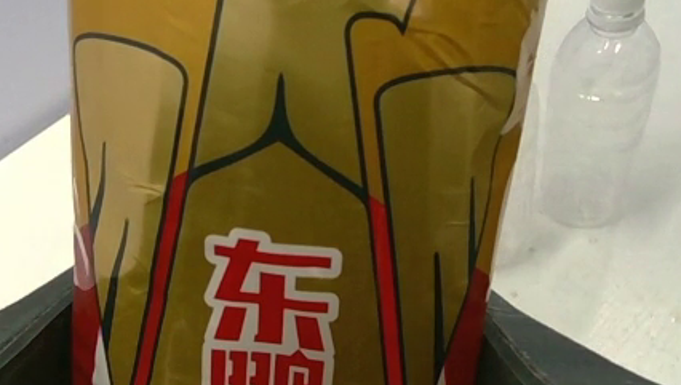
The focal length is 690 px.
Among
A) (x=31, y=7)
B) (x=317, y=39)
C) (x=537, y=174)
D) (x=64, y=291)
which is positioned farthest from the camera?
(x=31, y=7)

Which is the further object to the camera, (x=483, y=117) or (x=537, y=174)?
(x=537, y=174)

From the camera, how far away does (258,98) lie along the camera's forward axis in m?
0.076

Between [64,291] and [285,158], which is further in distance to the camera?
[64,291]

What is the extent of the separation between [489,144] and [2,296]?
601mm

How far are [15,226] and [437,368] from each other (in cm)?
64.2

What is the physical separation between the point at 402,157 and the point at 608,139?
1.428 ft

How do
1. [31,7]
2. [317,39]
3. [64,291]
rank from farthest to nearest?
[31,7] → [64,291] → [317,39]

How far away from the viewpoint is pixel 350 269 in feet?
0.270

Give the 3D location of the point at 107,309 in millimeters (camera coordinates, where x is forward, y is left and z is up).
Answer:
(88, 30, -15)

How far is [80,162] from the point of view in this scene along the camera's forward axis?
3.55 inches

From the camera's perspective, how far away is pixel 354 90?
7.7cm

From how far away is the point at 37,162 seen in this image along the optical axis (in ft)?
2.300

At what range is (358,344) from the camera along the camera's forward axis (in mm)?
85

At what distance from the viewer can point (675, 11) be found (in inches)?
27.77

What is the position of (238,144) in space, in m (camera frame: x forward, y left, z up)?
(0.078, 0.012, 0.005)

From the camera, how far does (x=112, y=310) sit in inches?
3.45

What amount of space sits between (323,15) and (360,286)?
1.26 inches

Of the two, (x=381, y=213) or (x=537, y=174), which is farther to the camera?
(x=537, y=174)

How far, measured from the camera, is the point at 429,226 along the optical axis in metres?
0.084

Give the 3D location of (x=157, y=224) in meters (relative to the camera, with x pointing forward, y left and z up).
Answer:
(0.081, 0.022, -0.004)

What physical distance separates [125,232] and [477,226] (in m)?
0.044

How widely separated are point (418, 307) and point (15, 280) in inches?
23.52
